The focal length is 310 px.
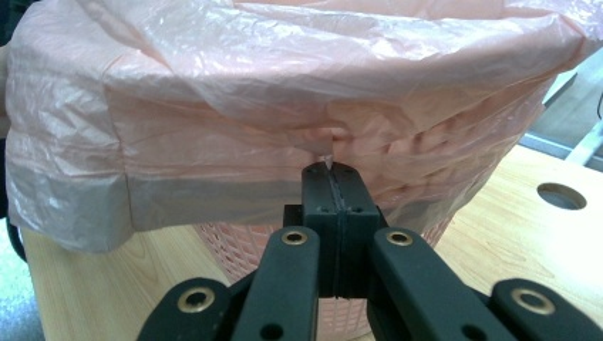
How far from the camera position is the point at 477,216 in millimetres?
363

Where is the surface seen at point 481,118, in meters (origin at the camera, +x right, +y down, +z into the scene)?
(0.067, -0.019, 0.113)

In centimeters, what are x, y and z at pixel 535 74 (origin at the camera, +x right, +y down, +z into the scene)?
(7.4, -3.0, 9.6)

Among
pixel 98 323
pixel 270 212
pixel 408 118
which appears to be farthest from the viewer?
pixel 98 323

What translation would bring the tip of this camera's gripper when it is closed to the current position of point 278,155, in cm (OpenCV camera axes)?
(-1.8, -1.2, 0.6)

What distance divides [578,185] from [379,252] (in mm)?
470

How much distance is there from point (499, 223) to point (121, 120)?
1.272ft

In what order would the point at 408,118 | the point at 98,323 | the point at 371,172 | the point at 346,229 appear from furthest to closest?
the point at 98,323, the point at 371,172, the point at 408,118, the point at 346,229

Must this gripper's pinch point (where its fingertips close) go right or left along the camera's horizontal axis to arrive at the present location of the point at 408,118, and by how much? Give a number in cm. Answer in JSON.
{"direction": "right", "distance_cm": 2.6}

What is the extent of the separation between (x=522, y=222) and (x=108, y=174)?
407mm

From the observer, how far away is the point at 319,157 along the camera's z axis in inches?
4.60

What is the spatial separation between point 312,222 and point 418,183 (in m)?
0.073

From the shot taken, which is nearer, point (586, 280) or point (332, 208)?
point (332, 208)

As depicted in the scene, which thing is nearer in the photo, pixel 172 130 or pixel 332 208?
pixel 332 208

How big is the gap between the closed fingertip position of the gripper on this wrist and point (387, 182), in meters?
0.030

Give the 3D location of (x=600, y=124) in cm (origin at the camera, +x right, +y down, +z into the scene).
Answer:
(146.0, -22.2, 149.8)

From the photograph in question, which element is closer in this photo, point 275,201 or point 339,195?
point 339,195

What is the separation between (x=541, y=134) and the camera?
5.119 feet

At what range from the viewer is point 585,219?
35.0cm

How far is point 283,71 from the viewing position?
8.7cm

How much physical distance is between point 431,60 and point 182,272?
323mm

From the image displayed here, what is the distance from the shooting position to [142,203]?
140mm

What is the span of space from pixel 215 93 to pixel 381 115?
52 millimetres

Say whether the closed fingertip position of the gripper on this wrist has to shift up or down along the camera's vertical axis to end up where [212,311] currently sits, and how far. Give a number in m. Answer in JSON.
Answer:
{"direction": "down", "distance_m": 0.018}

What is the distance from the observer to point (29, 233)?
386 millimetres

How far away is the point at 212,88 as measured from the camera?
0.295ft

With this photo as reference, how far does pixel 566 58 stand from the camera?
0.096 meters
